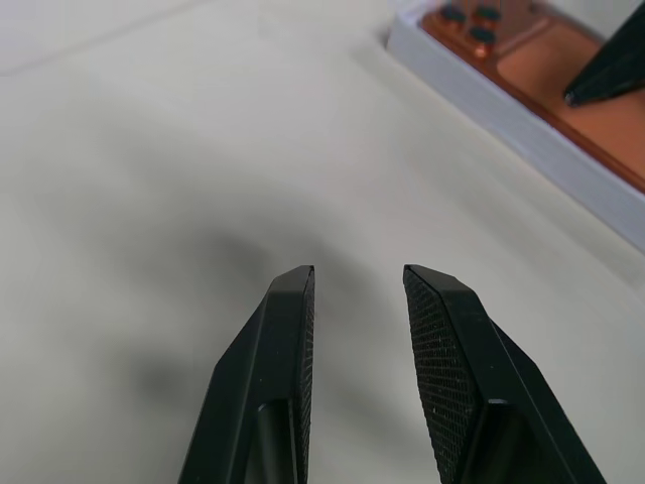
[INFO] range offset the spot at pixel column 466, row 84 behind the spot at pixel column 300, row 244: 1.8in
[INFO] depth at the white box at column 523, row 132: 7.4in
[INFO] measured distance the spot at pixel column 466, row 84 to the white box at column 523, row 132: 1.5in
